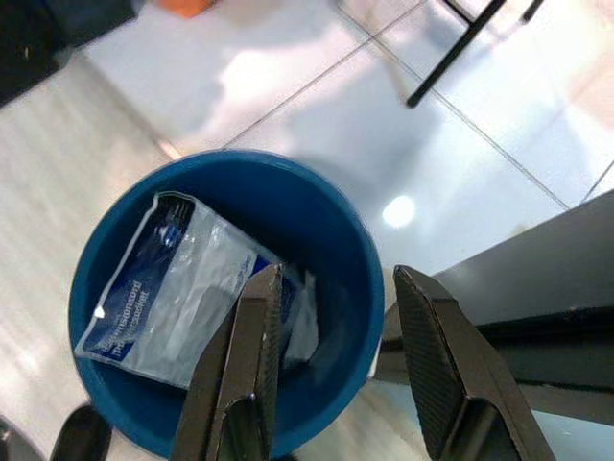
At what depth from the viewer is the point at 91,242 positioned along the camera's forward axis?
0.380m

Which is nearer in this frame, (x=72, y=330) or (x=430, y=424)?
(x=430, y=424)

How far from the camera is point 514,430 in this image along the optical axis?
6.3cm

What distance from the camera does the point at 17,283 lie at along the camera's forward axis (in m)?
0.630

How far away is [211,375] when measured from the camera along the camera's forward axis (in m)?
0.073

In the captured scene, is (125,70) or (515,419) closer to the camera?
(515,419)

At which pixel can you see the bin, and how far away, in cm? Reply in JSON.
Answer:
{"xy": [126, 230], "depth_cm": 40.0}

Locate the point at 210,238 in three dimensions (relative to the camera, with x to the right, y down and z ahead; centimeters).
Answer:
(-10.7, 1.1, 44.2)

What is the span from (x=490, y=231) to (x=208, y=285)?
1.831ft

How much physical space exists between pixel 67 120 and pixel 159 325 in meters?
0.543

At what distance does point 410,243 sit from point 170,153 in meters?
0.477

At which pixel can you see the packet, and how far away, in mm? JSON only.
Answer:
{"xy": [167, 298], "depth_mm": 398}

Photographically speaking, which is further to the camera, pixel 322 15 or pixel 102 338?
pixel 322 15

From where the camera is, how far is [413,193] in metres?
0.758

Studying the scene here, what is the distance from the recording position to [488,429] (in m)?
0.067

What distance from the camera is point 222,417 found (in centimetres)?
6.5

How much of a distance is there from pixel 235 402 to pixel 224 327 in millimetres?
19

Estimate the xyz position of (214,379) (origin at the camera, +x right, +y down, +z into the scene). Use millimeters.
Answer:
(-17, 27, 72)

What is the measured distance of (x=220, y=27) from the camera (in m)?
0.844
